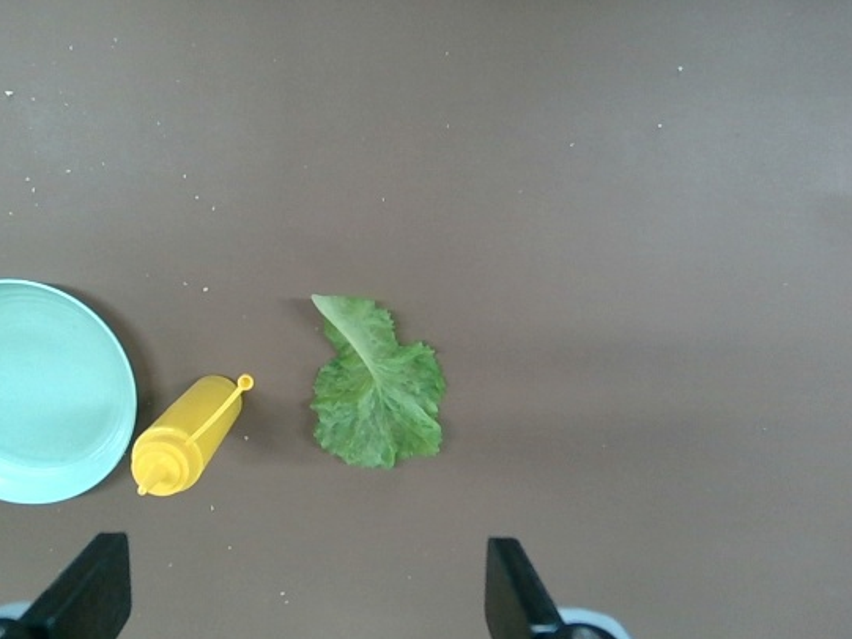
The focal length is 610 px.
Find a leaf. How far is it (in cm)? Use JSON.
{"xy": [378, 394], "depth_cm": 52.0}
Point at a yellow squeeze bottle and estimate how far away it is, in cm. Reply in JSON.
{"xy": [180, 444], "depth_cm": 39.1}
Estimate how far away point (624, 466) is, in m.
0.55
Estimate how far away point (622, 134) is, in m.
0.49
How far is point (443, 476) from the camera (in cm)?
55.1
